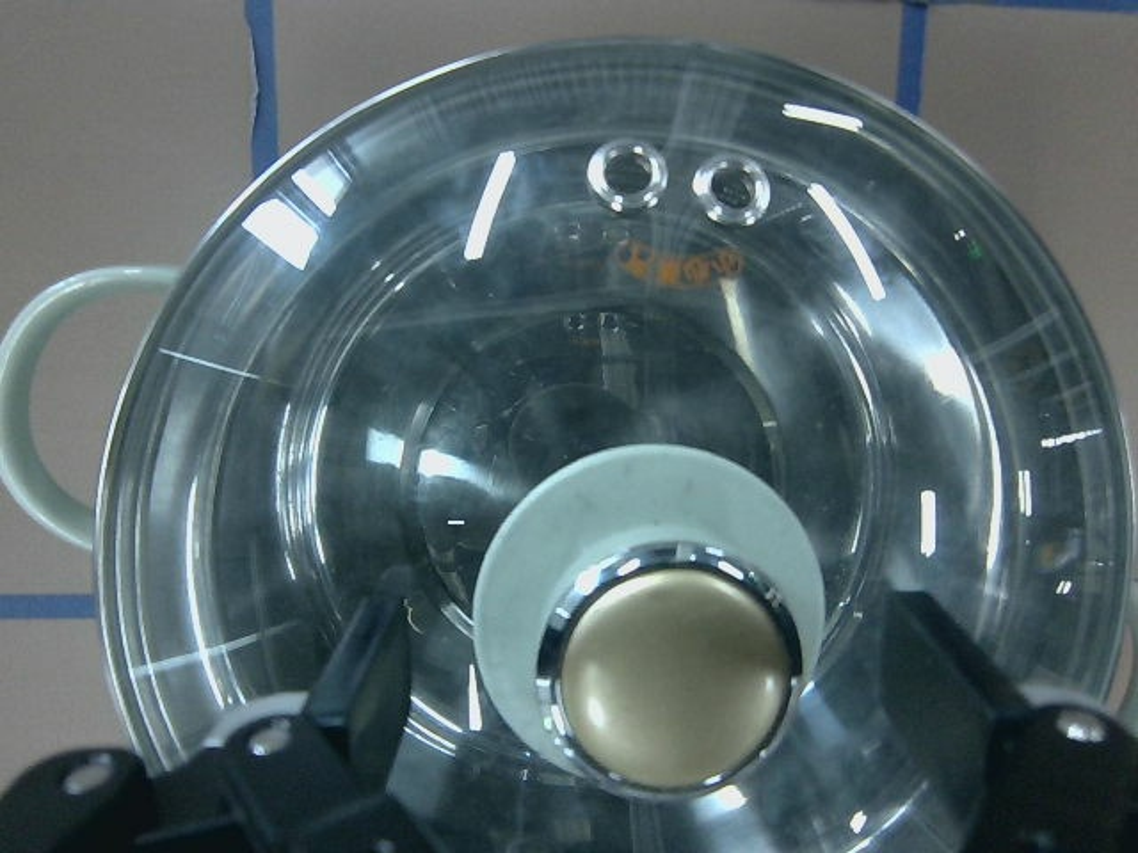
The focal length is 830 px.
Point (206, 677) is 13.7 cm above the tabletop.
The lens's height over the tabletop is 32.4 cm.
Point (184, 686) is 13.9 cm above the tabletop.
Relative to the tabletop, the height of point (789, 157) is 16.2 cm.
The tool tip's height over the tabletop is 17.4 cm.
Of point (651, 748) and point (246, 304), point (651, 748) is higher.
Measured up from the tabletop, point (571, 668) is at 19.5 cm.
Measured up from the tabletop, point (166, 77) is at 0.0 cm.
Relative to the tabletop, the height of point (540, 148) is 16.0 cm.
